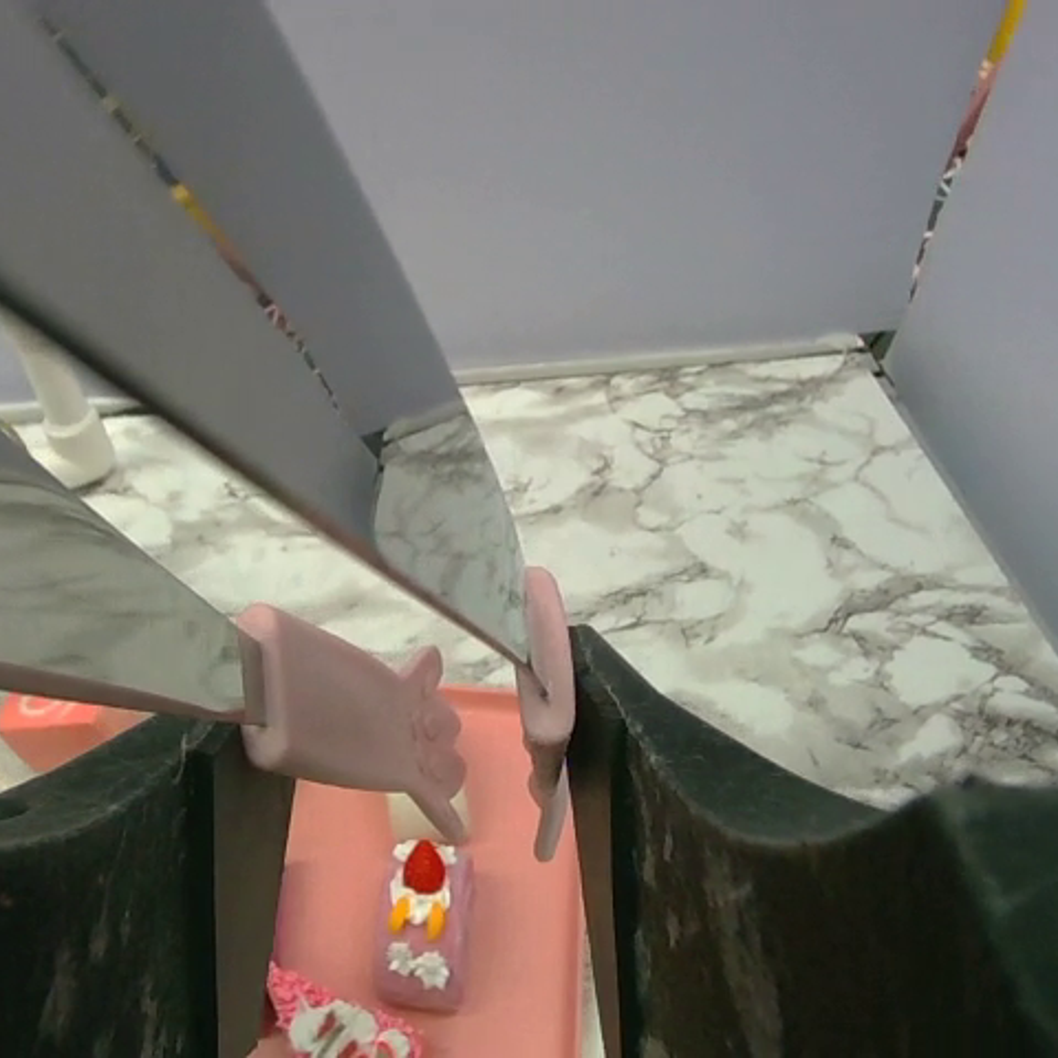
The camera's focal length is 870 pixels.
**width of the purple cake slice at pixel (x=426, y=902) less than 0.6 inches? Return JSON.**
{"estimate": false}

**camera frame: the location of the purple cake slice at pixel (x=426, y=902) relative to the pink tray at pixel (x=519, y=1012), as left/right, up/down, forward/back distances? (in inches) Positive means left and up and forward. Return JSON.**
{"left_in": 1.5, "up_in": 2.0, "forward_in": -0.6}

